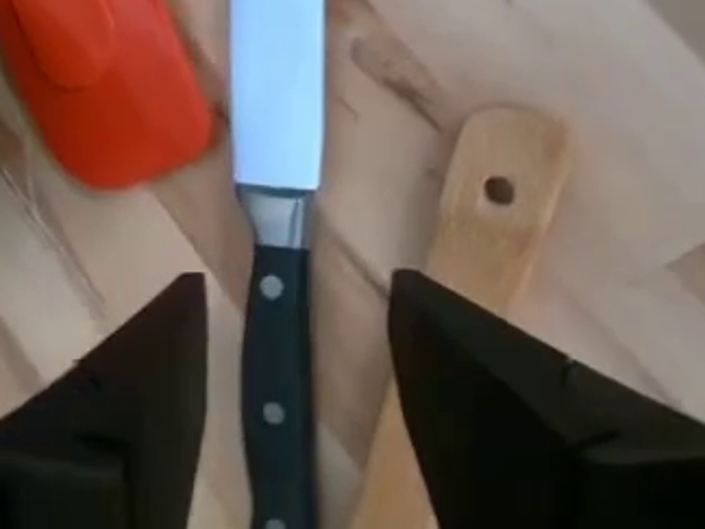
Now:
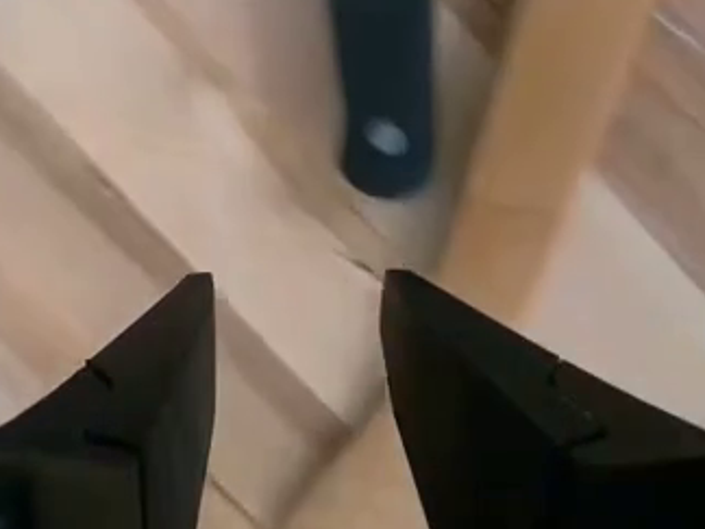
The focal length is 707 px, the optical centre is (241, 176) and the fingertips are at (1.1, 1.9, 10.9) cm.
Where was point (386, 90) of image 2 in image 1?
[279, 500]
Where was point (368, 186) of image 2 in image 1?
out of view
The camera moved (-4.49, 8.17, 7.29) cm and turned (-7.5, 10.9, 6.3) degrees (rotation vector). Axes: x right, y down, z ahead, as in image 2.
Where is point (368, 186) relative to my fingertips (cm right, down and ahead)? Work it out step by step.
In image 1: out of view, so can't triangulate
Depth ≈ 15.6 cm
Right of the camera = (x − centre x) × depth ÷ focal length = (368 − 241) × 15.6 ÷ 707 = 2.8 cm
Down from the camera = (y − centre y) × depth ÷ focal length = (186 − 176) × 15.6 ÷ 707 = 0.2 cm
From the fingertips = (right, down, depth) − fingertips = (2.8, 0.2, 15.6) − (1.1, 1.9, 10.9) = (1.7, -1.7, 4.7) cm
Between the fingers? no
